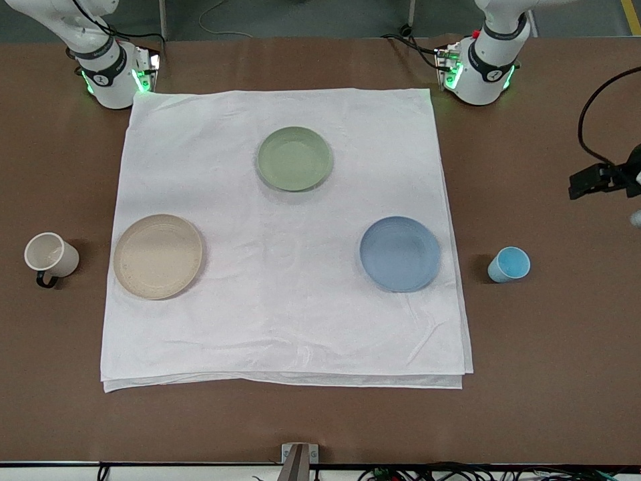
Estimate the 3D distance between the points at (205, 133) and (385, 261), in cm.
61.7
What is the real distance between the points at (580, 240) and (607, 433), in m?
0.453
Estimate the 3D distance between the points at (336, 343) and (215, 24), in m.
2.085
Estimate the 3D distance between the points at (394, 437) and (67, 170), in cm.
109.3
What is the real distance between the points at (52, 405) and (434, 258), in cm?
96.2
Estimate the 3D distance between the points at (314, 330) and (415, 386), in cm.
26.3
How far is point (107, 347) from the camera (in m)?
1.041
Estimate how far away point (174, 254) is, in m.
1.122
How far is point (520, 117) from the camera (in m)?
1.258
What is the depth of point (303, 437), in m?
0.968
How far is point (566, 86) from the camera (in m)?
1.300
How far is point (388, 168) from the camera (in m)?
1.205
